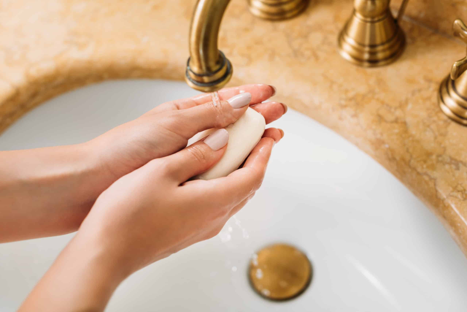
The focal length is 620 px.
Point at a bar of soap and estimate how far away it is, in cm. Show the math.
Location: (236, 144)
Edge pixels: (203, 179), (261, 115)
Size in pixels = √((261 − 203)² + (179 − 115)²) = 86 px
True size ≈ 7.3 cm
Depth = focal length × true size / size in pixels = 620 × 7.3 / 86 = 52.6 cm
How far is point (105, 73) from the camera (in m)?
0.636
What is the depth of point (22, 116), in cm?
63.6
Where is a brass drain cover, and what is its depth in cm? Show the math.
Location: (279, 272)
Edge pixels: (248, 272), (312, 272)
Size in pixels = 312 − 248 = 64 px
True size ≈ 6.0 cm
Depth = focal length × true size / size in pixels = 620 × 6.0 / 64 = 58.1 cm
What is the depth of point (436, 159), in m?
0.510
